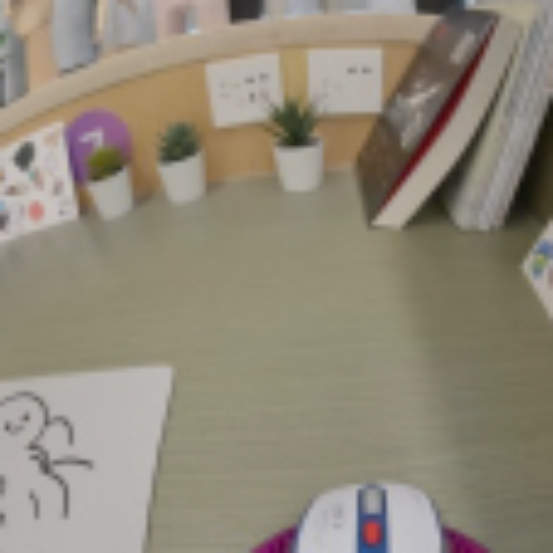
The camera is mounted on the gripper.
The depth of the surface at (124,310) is 0.368m.
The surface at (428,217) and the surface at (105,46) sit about 0.603m from each other.
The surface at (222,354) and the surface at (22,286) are 0.324m apart.
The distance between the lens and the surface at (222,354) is 0.301m.
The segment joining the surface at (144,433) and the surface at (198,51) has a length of 0.437m.
